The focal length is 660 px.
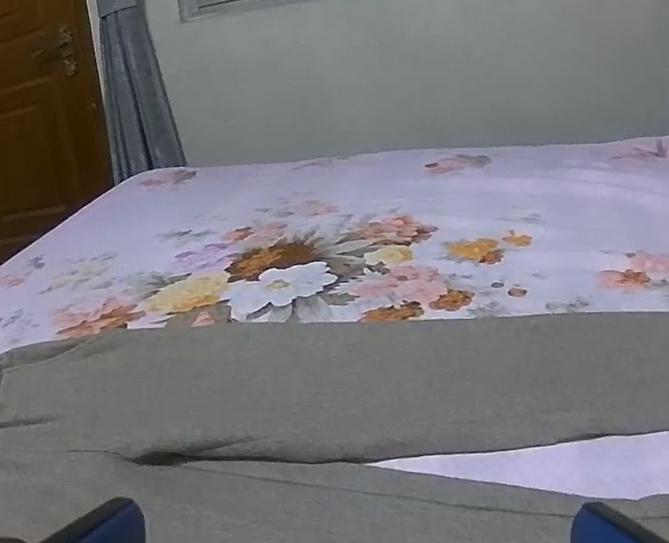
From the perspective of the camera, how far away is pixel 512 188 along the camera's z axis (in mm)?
1027

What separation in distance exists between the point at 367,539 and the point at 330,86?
6.020 ft

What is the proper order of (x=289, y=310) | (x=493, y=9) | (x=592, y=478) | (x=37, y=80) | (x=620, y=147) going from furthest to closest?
1. (x=37, y=80)
2. (x=493, y=9)
3. (x=620, y=147)
4. (x=289, y=310)
5. (x=592, y=478)

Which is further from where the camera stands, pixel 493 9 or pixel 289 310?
pixel 493 9

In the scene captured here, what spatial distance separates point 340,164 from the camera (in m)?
1.32

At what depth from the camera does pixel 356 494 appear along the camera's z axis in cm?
41.1

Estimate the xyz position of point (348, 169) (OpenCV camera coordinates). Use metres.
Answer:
(0.026, -0.200, 1.275)

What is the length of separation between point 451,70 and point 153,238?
1253 millimetres

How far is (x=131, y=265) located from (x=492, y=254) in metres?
0.52

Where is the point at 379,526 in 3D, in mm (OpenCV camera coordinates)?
(27, 157, 385)

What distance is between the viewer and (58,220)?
239.8cm

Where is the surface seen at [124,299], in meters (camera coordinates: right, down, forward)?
(-0.272, 0.032, 0.826)

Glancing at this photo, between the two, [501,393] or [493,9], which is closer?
[501,393]

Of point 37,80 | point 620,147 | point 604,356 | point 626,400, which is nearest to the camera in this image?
point 626,400

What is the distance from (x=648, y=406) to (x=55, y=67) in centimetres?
229.4

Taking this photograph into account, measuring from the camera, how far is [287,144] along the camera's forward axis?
213.6 centimetres

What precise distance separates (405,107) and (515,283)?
142.0cm

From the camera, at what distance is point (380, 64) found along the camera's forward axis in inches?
78.65

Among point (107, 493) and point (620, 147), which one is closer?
point (107, 493)

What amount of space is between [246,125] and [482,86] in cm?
77.0

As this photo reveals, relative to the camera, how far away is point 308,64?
2043 millimetres

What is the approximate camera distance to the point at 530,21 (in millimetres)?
1862

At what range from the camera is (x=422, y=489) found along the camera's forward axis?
0.41 metres
